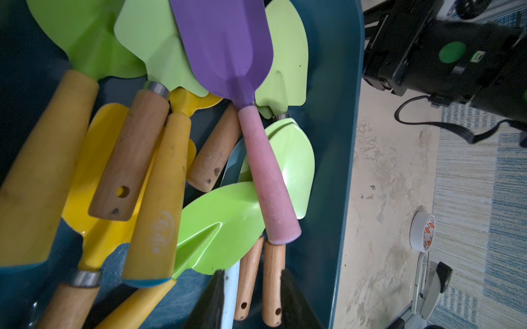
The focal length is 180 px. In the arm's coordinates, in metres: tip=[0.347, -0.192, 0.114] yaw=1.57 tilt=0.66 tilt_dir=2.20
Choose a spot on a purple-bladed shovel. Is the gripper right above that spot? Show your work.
Purple-bladed shovel: at (224, 28)
Going straight down, the gripper lands at: (208, 212)
Gap right in the picture ≈ 0.012 m
Gap up in the picture ≈ 0.140 m
Picture right, in the arm's axes = (cos(yaw), sin(yaw)) = (cos(1.57), sin(1.57)) = (0.001, 1.000)
Picture up, in the arm's axes = (-sin(yaw), cos(yaw)) = (-1.000, 0.001)
Move = gap right * picture right + gap up * picture up = 0.012 * (0.001, 1.000) + 0.140 * (-1.000, 0.001) = (-0.140, 0.012) m
Target = tip + move = (0.347, -0.192) + (-0.140, 0.012) = (0.207, -0.180) m
Distance to move = sqrt((-0.140)^2 + 0.012^2) = 0.141 m
Lined up (within 0.02 m)? 0.141 >= 0.02, so no
